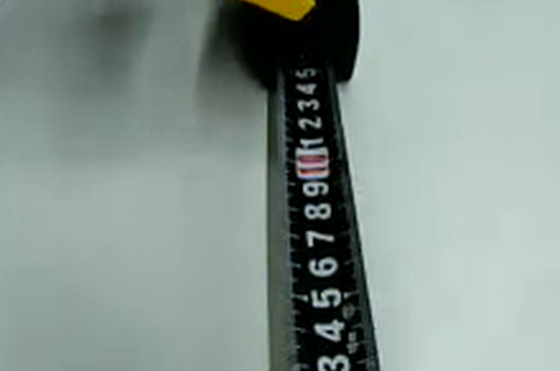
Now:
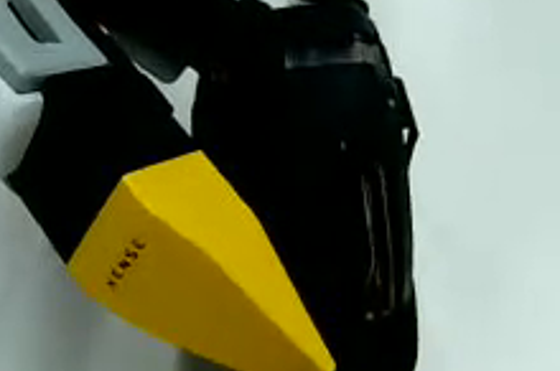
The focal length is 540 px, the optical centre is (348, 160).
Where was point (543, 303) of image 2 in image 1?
[444, 42]
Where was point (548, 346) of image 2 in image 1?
[447, 63]
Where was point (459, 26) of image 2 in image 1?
out of view
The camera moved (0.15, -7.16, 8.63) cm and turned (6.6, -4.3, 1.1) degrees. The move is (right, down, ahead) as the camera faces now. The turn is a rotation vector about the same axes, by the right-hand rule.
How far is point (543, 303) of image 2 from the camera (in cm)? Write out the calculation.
Match in image 1: (444, 42)
Lens distortion: too large to triangulate
Depth ≈ 15.4 cm
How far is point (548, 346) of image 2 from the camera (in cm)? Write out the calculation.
Match in image 1: (447, 63)
Lens distortion: too large to triangulate
Depth ≈ 14.4 cm
